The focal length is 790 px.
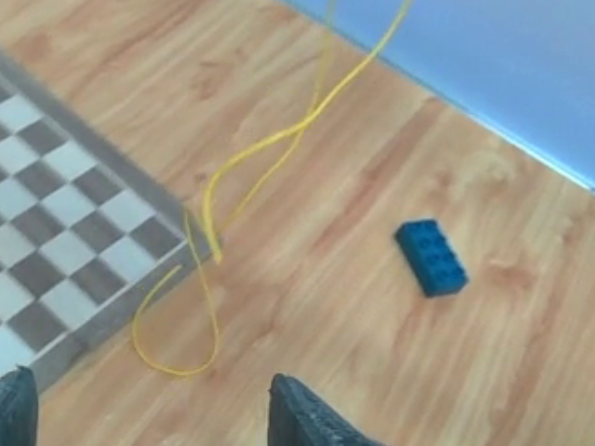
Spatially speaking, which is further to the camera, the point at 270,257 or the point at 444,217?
the point at 444,217

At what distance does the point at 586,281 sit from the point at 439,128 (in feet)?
0.64

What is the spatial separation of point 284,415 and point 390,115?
67.5 centimetres

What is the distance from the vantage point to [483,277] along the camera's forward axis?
2.272 feet

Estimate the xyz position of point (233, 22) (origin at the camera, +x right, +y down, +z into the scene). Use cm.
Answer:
(-6.6, -19.6, 79.6)

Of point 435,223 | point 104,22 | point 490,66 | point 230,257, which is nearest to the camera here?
point 230,257

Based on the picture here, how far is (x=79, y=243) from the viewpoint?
54.4 centimetres

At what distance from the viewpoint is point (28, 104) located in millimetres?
609

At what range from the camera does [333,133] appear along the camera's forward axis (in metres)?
0.74

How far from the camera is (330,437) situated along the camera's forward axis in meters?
0.11

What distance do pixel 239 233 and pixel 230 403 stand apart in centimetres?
15.0

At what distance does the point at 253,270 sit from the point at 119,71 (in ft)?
0.75

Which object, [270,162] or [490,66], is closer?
[270,162]

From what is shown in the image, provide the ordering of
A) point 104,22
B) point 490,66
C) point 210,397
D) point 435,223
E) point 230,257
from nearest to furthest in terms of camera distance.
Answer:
point 210,397
point 230,257
point 435,223
point 104,22
point 490,66

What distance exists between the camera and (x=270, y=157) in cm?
69.6

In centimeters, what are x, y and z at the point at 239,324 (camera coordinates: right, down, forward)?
(-4.4, 7.5, 57.9)

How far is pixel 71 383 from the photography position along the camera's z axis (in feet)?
1.65

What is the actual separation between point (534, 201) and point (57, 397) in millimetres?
484

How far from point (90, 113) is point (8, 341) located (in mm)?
246

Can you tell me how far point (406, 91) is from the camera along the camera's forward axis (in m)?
0.82

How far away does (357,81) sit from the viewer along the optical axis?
80.2 centimetres

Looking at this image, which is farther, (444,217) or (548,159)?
(548,159)

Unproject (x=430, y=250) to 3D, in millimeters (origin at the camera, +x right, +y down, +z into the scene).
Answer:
(104, 24, 667)
